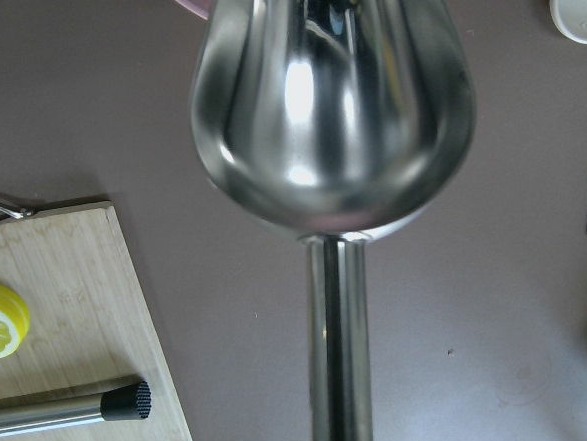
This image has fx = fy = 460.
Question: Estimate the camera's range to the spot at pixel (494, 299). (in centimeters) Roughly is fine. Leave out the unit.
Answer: 42

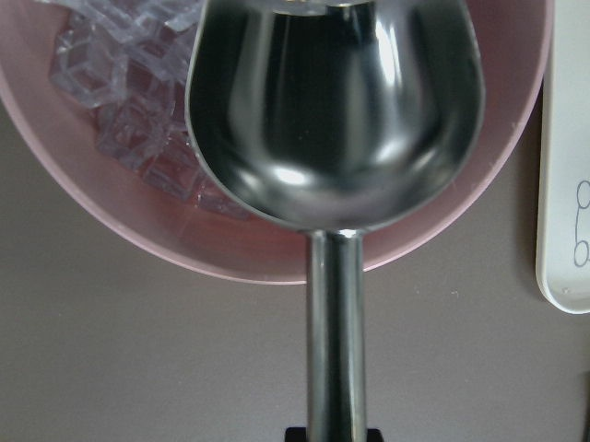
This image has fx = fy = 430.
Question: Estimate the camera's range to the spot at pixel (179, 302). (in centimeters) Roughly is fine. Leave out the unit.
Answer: 25

